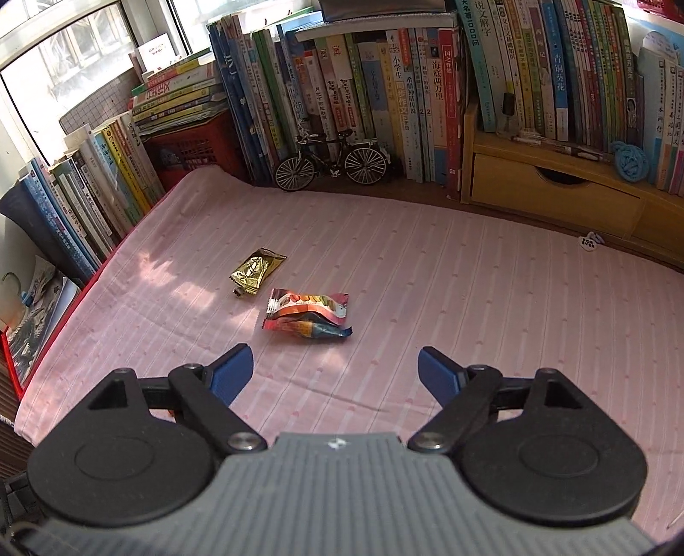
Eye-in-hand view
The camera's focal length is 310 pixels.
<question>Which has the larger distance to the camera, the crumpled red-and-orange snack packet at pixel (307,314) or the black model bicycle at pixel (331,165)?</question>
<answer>the black model bicycle</answer>
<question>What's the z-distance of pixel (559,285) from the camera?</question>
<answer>around 29.4 cm</answer>
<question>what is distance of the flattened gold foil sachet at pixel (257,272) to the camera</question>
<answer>around 36.9 cm</answer>
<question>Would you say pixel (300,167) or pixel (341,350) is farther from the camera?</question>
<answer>pixel (300,167)</answer>
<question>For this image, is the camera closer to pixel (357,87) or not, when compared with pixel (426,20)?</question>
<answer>no</answer>
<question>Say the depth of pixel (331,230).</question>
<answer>around 42.1 cm</answer>
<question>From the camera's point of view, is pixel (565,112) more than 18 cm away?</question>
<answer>yes</answer>
